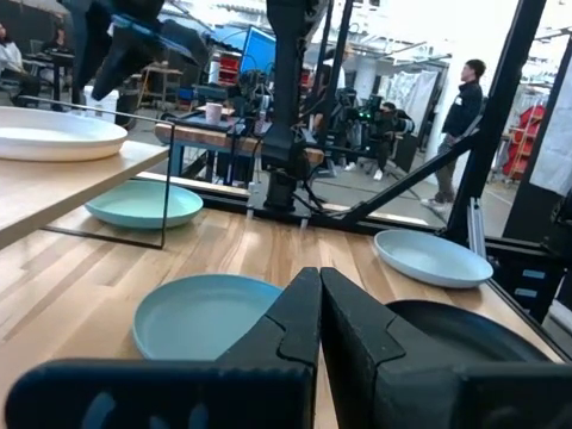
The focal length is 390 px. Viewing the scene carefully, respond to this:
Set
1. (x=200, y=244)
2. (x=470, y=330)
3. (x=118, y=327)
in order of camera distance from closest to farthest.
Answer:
(x=118, y=327)
(x=470, y=330)
(x=200, y=244)

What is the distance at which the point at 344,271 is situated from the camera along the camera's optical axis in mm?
594

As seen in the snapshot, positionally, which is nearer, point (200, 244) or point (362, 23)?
point (200, 244)

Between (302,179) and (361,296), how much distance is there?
2.217 feet

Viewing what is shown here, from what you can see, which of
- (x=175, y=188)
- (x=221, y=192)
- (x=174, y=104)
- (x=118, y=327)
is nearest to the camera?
(x=118, y=327)

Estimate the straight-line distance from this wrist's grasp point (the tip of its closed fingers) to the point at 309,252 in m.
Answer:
0.536

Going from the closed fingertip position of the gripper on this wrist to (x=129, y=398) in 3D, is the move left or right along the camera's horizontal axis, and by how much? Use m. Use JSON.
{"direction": "left", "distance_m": 0.025}

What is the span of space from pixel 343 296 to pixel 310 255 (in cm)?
55.2

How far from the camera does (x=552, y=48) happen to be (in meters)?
3.406

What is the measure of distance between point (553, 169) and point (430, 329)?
2808mm

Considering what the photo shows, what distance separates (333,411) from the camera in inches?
12.68

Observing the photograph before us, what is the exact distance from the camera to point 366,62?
174.53 inches

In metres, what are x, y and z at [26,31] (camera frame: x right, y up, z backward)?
(-2.768, 1.954, -4.107)

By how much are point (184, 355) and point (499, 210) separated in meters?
3.825

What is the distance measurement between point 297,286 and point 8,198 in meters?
0.259

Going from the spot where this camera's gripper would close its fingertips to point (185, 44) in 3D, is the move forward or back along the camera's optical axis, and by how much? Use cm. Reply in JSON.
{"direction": "forward", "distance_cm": 25.6}

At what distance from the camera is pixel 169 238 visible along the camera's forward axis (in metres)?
0.603

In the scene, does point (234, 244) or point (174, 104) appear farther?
point (174, 104)

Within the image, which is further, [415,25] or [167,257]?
[415,25]

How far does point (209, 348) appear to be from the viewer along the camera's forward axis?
0.371 meters

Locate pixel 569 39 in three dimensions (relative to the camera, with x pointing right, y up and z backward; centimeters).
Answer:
(200.0, 123.4, -269.9)

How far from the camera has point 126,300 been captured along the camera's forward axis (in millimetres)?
427

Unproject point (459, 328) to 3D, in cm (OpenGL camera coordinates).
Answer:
(21.2, -13.9, -46.7)

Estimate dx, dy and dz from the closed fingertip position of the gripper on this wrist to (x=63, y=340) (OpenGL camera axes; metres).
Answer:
(-0.215, -0.095, -0.242)

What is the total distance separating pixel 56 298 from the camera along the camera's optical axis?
40.8 centimetres

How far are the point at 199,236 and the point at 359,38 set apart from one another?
173.62 inches

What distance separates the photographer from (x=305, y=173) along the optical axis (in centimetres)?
74.9
